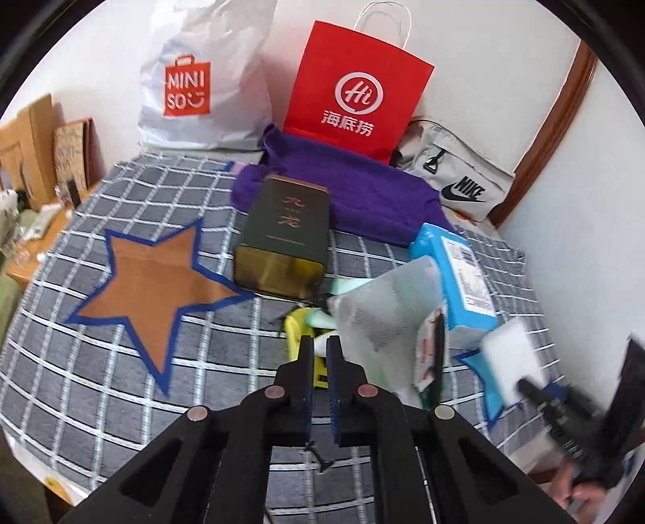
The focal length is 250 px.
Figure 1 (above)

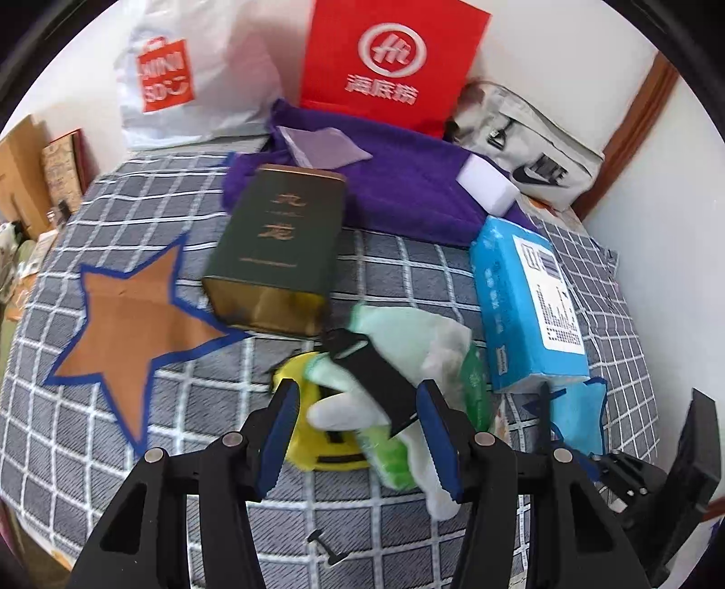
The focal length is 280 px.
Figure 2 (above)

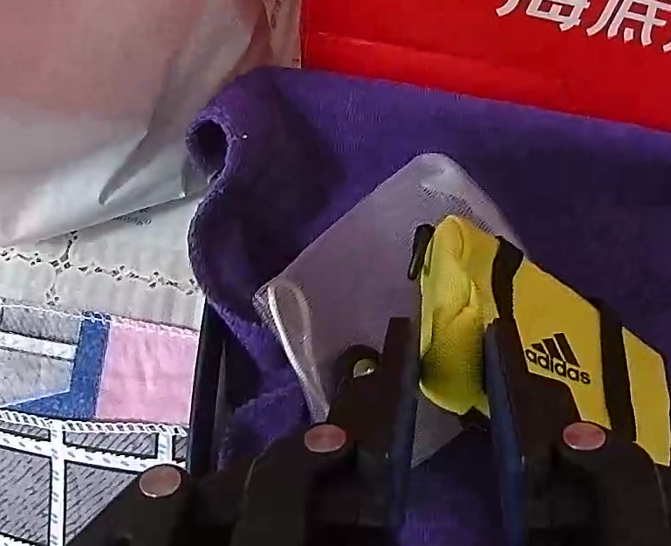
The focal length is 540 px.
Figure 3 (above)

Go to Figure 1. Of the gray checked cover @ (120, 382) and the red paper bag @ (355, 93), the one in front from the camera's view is the gray checked cover.
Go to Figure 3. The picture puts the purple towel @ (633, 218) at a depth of 21 cm.
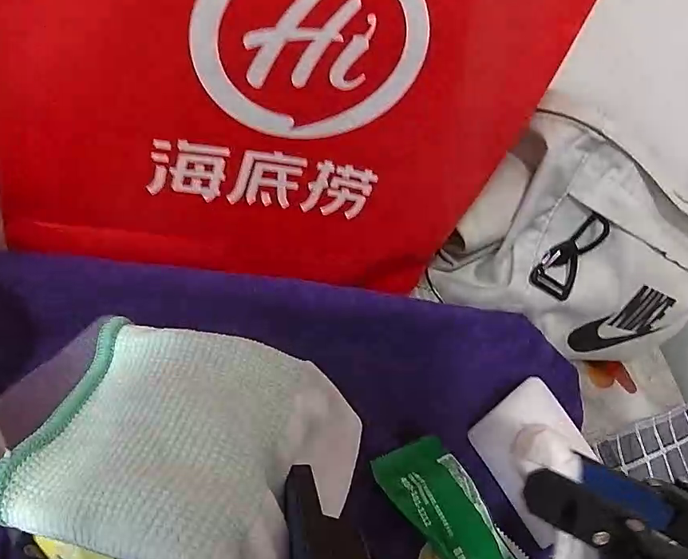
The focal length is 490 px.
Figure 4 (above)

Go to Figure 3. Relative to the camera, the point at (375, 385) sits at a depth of 10 cm.
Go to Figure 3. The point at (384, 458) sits 8 cm from the camera.
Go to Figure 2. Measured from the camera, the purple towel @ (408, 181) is 32 cm away.
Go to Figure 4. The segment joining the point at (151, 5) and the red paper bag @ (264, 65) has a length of 5 cm.
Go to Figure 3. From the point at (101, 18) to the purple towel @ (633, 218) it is 22 cm.
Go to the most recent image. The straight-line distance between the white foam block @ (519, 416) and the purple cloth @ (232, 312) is 16 cm.
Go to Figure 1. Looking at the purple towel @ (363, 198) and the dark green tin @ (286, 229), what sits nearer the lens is the dark green tin.
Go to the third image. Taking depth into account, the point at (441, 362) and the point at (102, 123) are 12 cm apart.
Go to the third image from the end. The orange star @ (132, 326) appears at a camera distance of 16 cm.
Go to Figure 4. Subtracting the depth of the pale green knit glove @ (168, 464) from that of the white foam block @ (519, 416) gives 15 cm.
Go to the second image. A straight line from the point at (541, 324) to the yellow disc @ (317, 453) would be 18 cm long.
